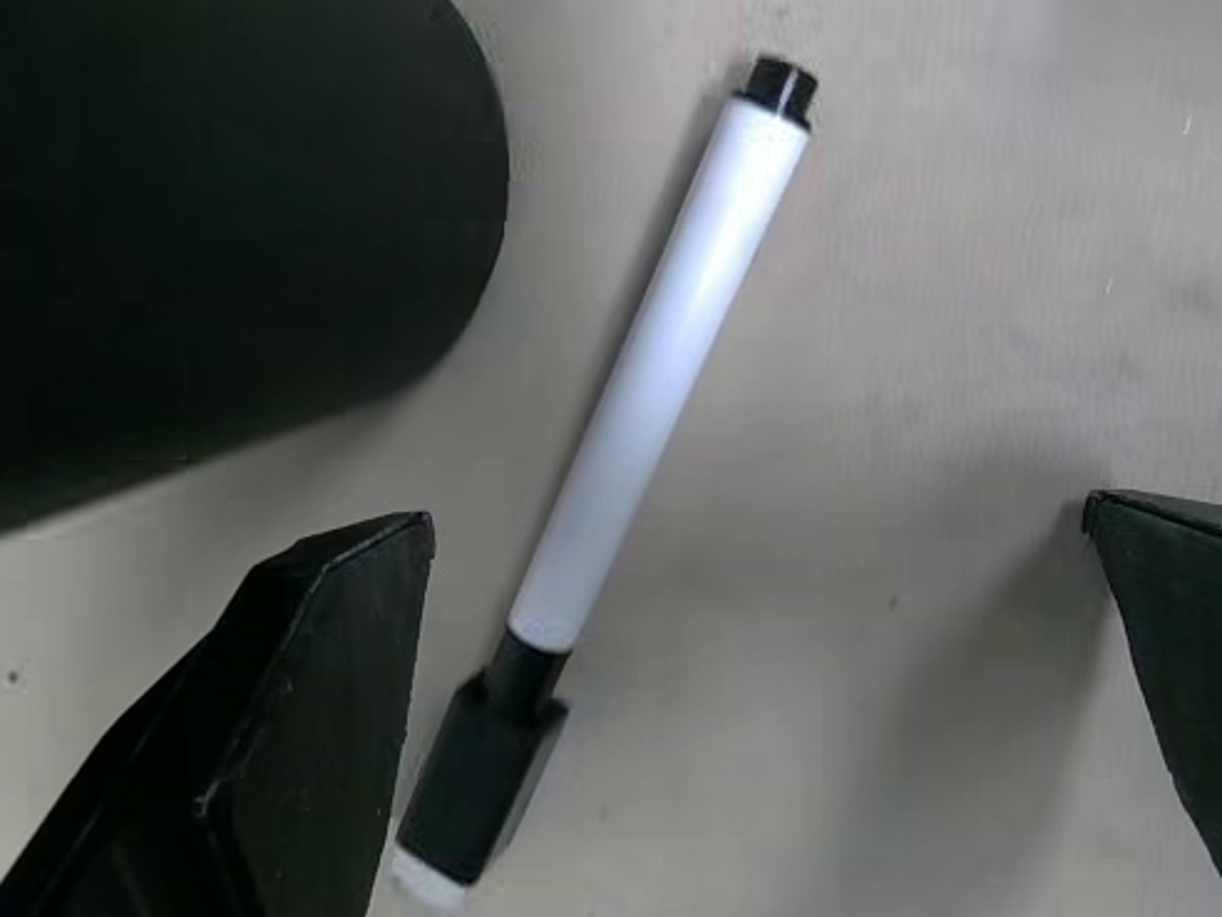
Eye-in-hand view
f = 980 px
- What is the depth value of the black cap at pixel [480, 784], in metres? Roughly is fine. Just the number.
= 0.12
